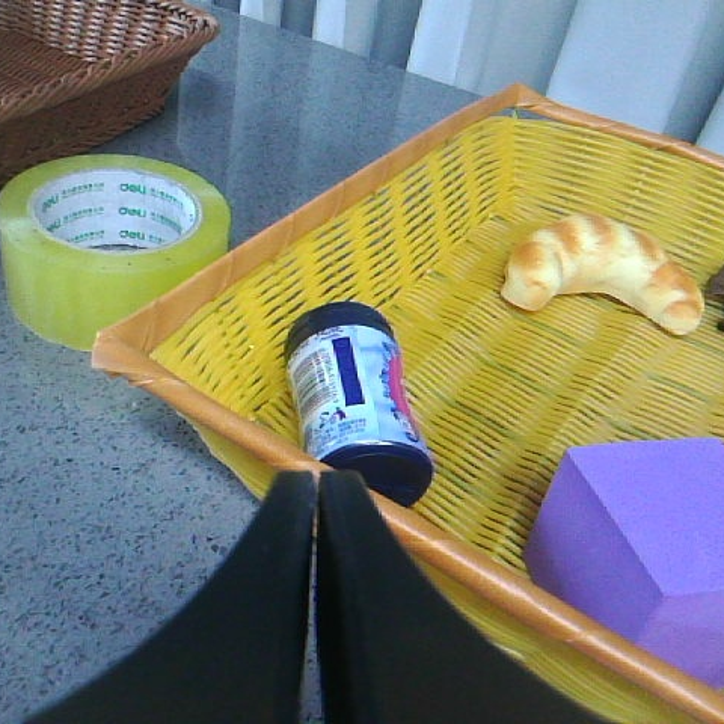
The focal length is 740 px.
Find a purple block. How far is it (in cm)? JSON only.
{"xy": [658, 536], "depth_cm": 22.9}
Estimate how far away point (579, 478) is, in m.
0.250
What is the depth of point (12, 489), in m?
0.292
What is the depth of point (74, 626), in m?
0.255
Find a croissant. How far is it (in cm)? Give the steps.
Pixel: (587, 252)
Endpoints: (511, 254), (696, 284)
Size in pixels = √((696 − 511)² + (284 − 254)²) = 187 px
True size ≈ 10.5 cm
Depth = focal length × true size ÷ size in pixels = 740 × 10.5 ÷ 187 = 41.6 cm
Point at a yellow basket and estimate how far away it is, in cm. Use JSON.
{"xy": [510, 385], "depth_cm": 37.0}
